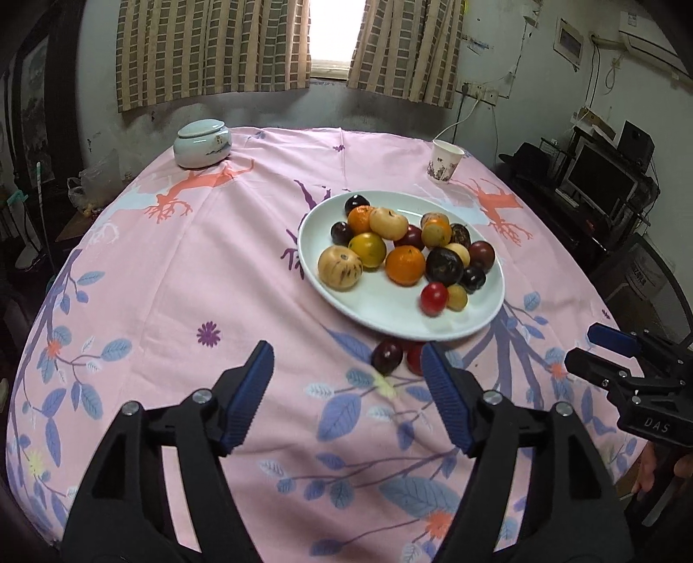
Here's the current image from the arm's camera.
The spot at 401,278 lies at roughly 28.5 centimeters from the camera.
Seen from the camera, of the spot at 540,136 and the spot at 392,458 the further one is the spot at 540,136.
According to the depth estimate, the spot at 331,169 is 50.3 centimeters from the camera.
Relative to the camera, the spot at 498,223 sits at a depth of 43.4 centimeters.
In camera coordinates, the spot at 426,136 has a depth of 113.2 centimeters.
